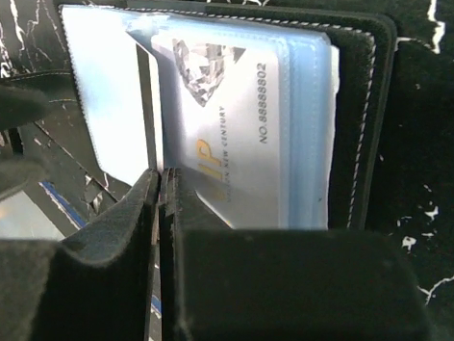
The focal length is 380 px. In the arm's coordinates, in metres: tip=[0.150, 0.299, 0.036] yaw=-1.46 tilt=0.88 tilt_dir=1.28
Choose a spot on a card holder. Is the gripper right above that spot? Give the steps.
Card holder: at (365, 37)
Going straight down, the gripper lands at: (199, 153)
Gap right in the picture ≈ 0.055 m
Gap up in the picture ≈ 0.065 m
Picture right, in the arm's axes = (cos(yaw), sin(yaw)) = (cos(-1.46), sin(-1.46)) = (0.111, -0.994)
Picture up, in the arm's axes = (-sin(yaw), cos(yaw)) = (0.994, 0.111)
Move = gap right × picture right + gap up × picture up = 0.055 × (0.111, -0.994) + 0.065 × (0.994, 0.111) = (0.071, -0.047) m
New position = tip + move = (0.150, 0.299) + (0.071, -0.047) = (0.221, 0.252) m
Length of the move = √(0.071² + (-0.047)²) = 0.085 m
Lined up (within 0.02 m)? 0.085 ≥ 0.02, so no
